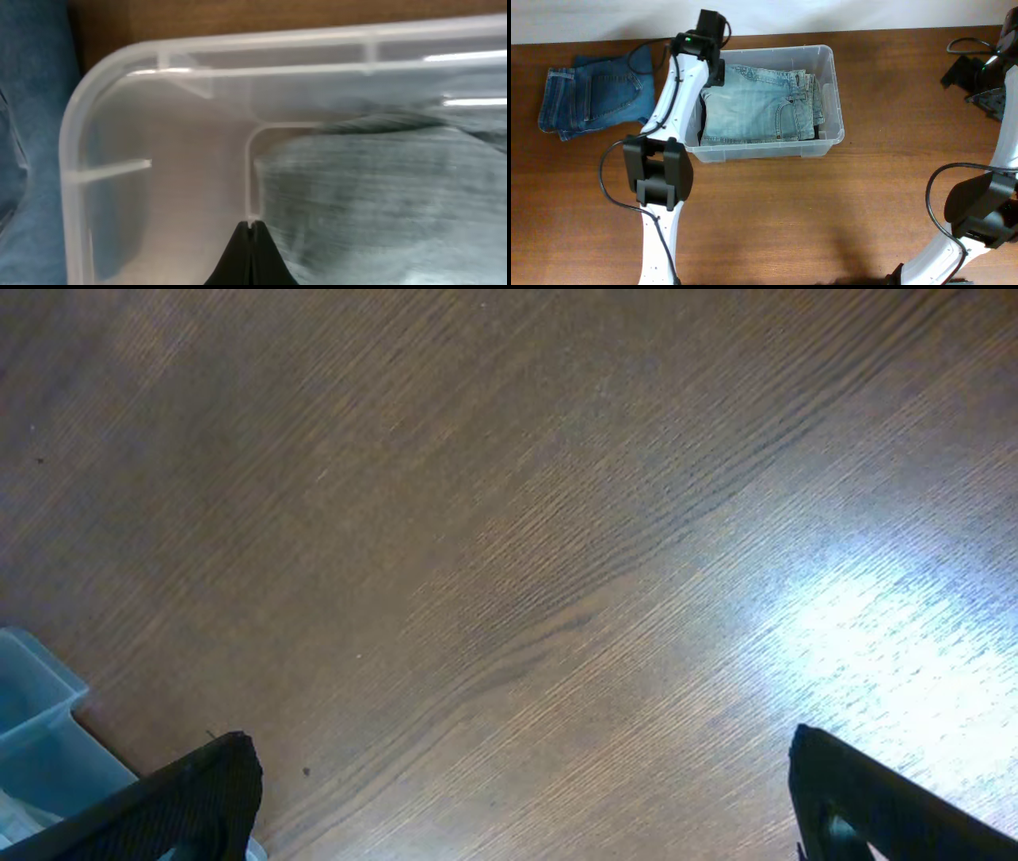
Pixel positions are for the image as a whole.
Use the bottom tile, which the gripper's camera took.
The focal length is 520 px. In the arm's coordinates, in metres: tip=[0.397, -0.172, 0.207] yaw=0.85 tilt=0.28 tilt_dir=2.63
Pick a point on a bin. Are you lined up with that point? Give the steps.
Bin: pixel (33, 719)
Going straight down, the gripper lands at: (526, 573)
Offset right in the picture ≈ -0.316 m
Offset up in the picture ≈ -0.096 m
Picture right, in the arm's axes = (cos(yaw), sin(yaw)) = (cos(0.85), sin(0.85)) = (0.660, 0.751)
Picture up, in the arm's axes = (-sin(yaw), cos(yaw)) = (-0.751, 0.660)
Move = offset right × picture right + offset up × picture up = -0.316 × (0.660, 0.751) + (-0.096) × (-0.751, 0.660) = (-0.136, -0.301) m
Target = tip + move = (0.397, -0.172) + (-0.136, -0.301) = (0.261, -0.473) m
Distance to move = √((-0.136)² + (-0.301)²) = 0.330 m
Lined up (within 0.02 m)? 0.330 ≥ 0.02, so no
